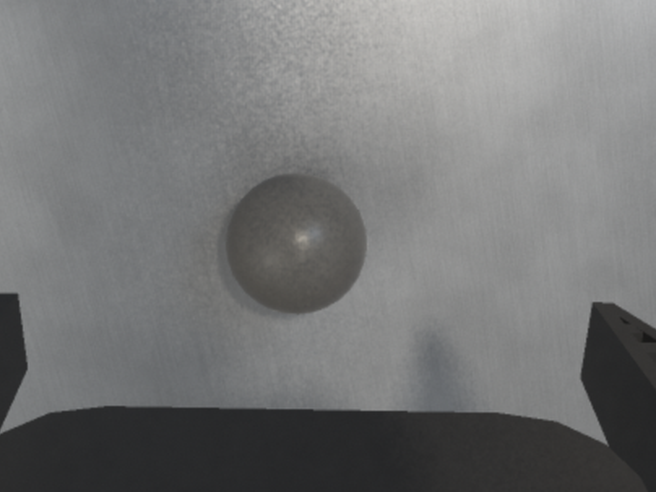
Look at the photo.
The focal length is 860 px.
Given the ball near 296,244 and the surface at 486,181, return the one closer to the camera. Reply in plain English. That's the ball near 296,244.
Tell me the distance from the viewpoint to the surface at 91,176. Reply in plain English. Maybe 27 cm.
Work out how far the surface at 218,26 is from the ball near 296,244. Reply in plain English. Estimated: 7 cm.
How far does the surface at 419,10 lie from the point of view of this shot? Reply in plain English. Somewhere near 26 cm.
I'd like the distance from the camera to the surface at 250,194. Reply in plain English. It's about 25 cm away.
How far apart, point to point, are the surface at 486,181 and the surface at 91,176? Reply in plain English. My estimate is 13 cm.
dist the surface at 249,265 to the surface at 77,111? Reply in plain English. Roughly 8 cm.
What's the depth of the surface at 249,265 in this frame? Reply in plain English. Maybe 24 cm.
